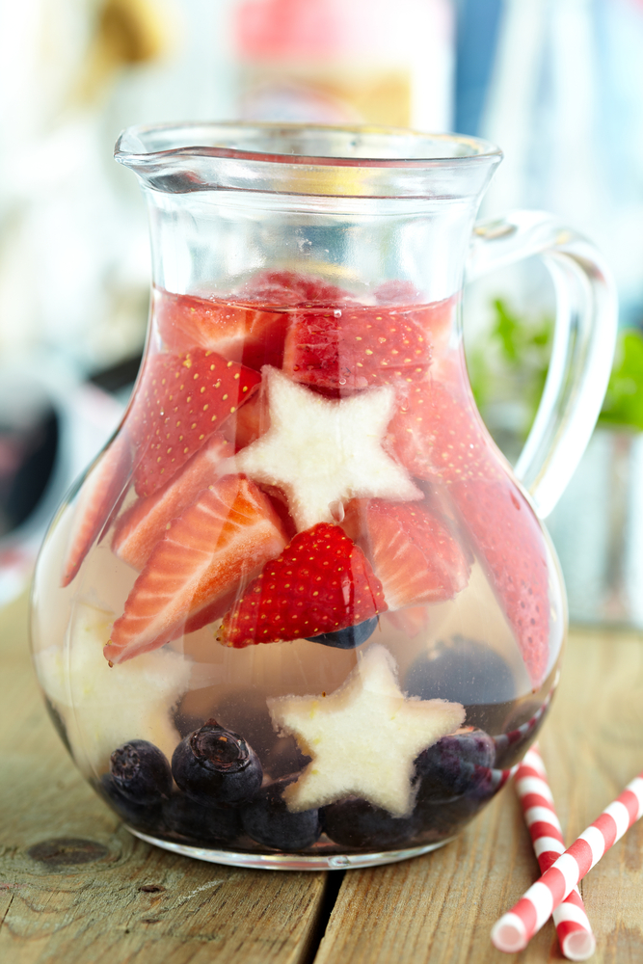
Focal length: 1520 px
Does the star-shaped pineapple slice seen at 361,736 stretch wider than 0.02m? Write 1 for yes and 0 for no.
1

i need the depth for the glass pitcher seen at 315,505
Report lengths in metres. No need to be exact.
0.29m

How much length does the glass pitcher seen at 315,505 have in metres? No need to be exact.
0.14m

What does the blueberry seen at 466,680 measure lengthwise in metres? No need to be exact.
0.02m

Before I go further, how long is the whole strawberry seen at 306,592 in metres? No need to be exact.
0.03m

